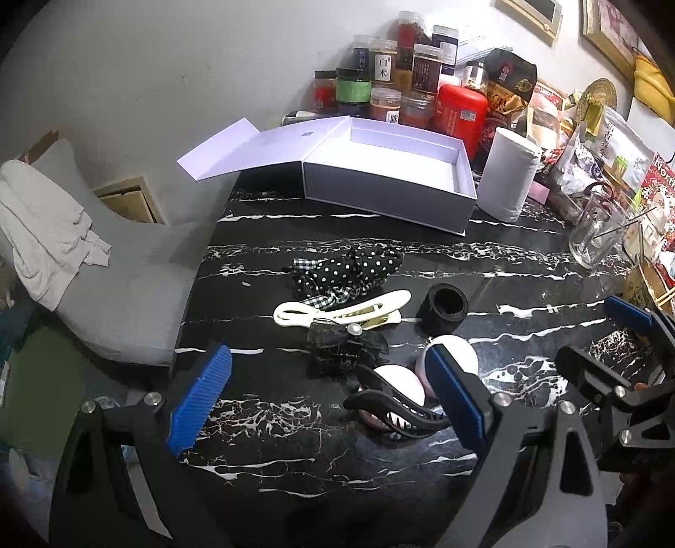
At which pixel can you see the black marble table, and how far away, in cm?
(295, 422), 17.6 cm

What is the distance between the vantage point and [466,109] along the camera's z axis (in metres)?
0.366

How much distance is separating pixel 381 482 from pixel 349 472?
0.026 metres

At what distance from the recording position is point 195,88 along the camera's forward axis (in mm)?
589

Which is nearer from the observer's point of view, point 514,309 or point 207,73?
point 514,309

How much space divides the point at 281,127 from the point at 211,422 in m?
0.515

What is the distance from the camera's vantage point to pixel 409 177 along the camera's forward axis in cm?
39.5

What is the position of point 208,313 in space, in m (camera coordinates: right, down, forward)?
(-0.121, 0.043, 0.238)

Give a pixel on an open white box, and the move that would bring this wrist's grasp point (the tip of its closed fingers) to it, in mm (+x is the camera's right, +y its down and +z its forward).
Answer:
(392,177), offset (79, -148, 165)

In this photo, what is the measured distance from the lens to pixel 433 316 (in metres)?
0.215

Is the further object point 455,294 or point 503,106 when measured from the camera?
point 503,106

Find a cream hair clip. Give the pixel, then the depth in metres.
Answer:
(342, 314), 0.216 metres

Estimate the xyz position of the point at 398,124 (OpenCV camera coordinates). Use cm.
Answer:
(13.8, -28.9, 44.2)

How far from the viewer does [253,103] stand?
61.0 cm

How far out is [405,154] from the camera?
456mm

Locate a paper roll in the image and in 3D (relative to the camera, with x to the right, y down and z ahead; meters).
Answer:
(511, 177), at (0.262, -0.133, 0.287)

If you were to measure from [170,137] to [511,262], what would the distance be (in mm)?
1074

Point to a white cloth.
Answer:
(51, 228)

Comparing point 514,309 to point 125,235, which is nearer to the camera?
point 514,309

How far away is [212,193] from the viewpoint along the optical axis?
0.831m

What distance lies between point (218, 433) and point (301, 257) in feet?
0.647

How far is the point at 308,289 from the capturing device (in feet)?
0.841

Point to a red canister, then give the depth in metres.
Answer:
(460, 112), 0.376 metres
